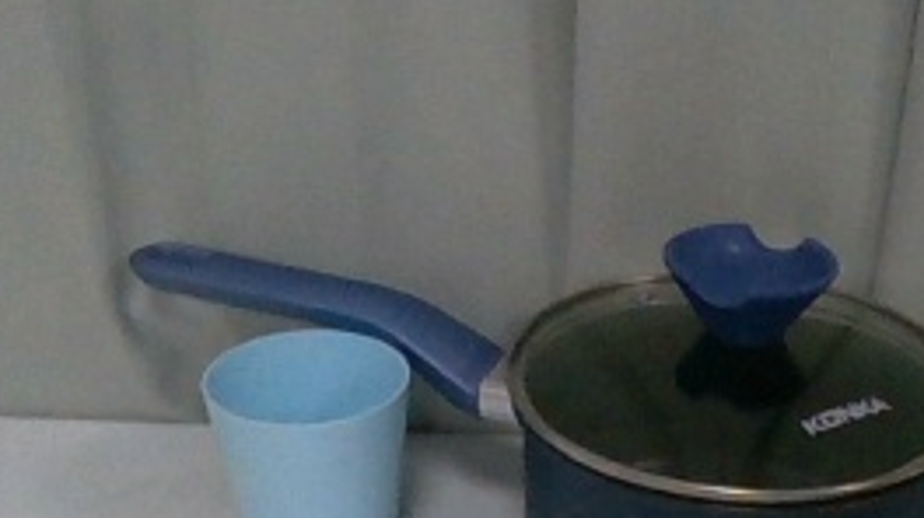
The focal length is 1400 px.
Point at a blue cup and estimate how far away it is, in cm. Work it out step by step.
Position in the image: (288, 484)
Edges: (225, 462), (400, 462)
Apparent span = 400 - 225 = 175 px
Actual span ≈ 6.5 cm
Distance from the camera = focal length × actual span / apparent span = 1400 × 6.5 / 175 = 52.0 cm
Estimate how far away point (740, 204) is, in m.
0.56
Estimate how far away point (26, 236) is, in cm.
57.9
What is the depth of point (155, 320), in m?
0.61
